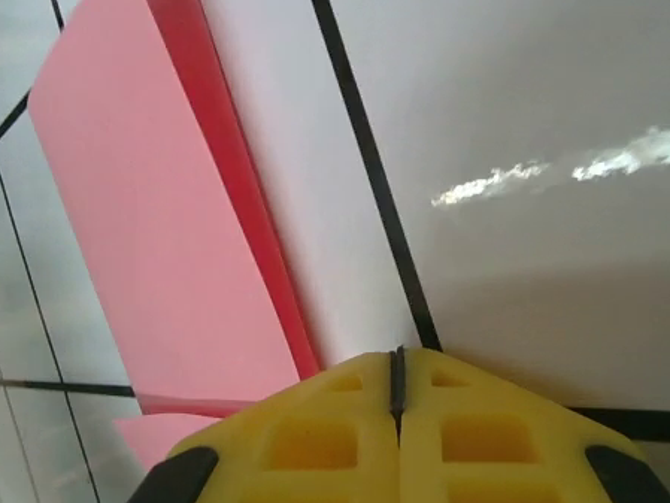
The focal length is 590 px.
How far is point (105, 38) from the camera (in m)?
0.136
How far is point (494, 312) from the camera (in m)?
0.083
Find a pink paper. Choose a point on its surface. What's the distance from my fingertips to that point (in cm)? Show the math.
Where the fingertips would meet: at (399, 385), depth ~ 9.3 cm
Pink paper: at (175, 276), depth ~ 14.2 cm
Forward = object depth - fingertip depth = 14.2 - 9.3 = 4.9 cm
Right of the fingertips ~ -5.3 cm
Down from the fingertips ~ -0.8 cm
Total distance = sqrt(forward**2 + right**2 + down**2) = sqrt(4.9**2 + (-5.3)**2 + (-0.8)**2) = 7.3 cm
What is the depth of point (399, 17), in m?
0.084
